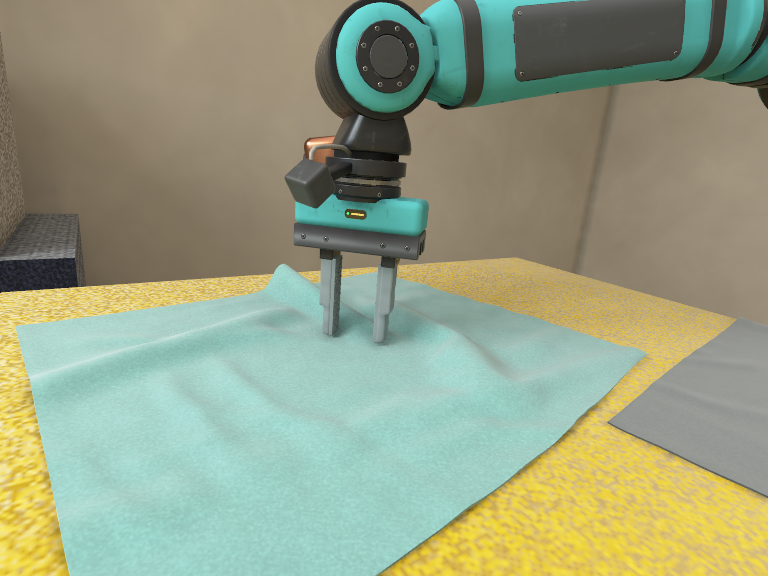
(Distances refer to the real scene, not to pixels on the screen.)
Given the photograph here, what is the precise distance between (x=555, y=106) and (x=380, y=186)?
207.5 centimetres

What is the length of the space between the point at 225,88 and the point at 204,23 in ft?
0.558

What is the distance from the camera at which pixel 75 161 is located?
1171 mm

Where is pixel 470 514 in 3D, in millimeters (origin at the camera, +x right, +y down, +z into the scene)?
(43, 114, 221)

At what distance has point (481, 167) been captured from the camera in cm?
195.2

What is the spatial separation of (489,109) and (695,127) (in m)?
0.967

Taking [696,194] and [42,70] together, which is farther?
[696,194]

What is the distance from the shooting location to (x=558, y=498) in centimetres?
23.8

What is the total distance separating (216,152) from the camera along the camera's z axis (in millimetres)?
1351

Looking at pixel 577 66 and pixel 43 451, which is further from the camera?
pixel 577 66

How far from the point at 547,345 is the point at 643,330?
165mm

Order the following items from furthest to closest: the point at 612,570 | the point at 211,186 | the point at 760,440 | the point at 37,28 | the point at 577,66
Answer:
the point at 211,186 > the point at 37,28 > the point at 577,66 > the point at 760,440 > the point at 612,570

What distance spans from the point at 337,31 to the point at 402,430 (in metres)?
0.279

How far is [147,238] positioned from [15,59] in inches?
19.98

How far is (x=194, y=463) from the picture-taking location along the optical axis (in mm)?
239

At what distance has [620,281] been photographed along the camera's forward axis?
92.31 inches

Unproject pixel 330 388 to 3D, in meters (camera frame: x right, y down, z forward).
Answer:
(-0.040, 0.075, 0.328)

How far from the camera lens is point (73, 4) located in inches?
42.70

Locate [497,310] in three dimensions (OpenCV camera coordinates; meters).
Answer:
(0.140, 0.028, 0.543)

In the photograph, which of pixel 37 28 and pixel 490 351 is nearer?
pixel 490 351

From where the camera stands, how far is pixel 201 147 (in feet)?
4.347

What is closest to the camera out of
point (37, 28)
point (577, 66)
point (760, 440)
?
point (760, 440)

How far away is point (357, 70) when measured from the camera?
31.7cm
